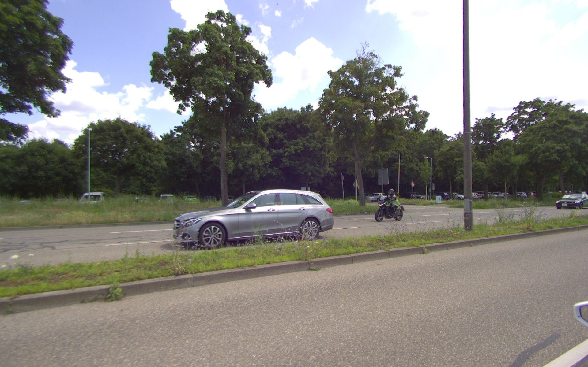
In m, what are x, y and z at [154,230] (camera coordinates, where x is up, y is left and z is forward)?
(-1.62, 5.34, 11.36)

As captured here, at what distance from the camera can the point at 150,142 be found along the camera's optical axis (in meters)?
33.6

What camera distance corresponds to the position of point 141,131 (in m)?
34.5

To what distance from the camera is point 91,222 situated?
13818mm

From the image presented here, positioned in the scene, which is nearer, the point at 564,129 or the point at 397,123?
the point at 397,123

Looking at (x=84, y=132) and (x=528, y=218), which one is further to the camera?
(x=84, y=132)

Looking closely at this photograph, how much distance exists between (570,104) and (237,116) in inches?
1920

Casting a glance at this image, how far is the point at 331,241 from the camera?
679 centimetres

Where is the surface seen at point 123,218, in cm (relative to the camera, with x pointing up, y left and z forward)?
(-154, 844, 1471)

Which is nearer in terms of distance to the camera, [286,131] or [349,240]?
[349,240]

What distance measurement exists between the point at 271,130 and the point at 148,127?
52.5ft

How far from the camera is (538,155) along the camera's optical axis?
120 feet

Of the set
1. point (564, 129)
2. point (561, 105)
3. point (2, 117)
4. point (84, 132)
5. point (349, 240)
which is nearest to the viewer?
point (349, 240)

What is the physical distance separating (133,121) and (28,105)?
53.1 feet

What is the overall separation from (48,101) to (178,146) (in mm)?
23037

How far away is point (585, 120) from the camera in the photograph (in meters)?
36.4

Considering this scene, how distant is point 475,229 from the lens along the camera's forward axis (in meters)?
8.78

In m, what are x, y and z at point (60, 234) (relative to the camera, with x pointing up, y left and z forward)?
(-1.60, 8.12, 10.37)

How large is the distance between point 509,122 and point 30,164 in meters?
61.9

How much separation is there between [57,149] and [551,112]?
59889 millimetres

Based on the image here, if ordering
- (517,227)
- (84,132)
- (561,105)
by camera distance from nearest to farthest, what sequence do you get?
(517,227), (84,132), (561,105)

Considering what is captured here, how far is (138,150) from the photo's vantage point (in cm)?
3155

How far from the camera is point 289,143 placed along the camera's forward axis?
42.3 meters
